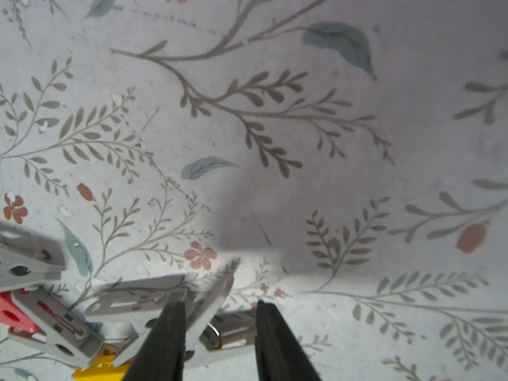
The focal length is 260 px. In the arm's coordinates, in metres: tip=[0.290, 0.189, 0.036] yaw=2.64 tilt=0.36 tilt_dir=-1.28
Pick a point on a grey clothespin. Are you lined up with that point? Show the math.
Grey clothespin: pixel (208, 311)
Spot straight below the gripper: (233, 282)
Error right in the image ≈ -0.009 m
Error up in the image ≈ -0.011 m
Image right, in the arm's axes = (cos(yaw), sin(yaw)) = (cos(2.64), sin(2.64)) = (-0.877, 0.481)
Image up, in the arm's axes = (-sin(yaw), cos(yaw)) = (-0.481, -0.877)
Move = error right · image right + error up · image up = -0.009 · (-0.877, 0.481) + (-0.011) · (-0.481, -0.877) = (0.013, 0.005) m
Goal = tip + move = (0.290, 0.189) + (0.013, 0.005) = (0.303, 0.194) m
Distance to move = √(0.013² + 0.005²) = 0.014 m
Lined up (within 0.02 m)? 0.014 < 0.02, so yes
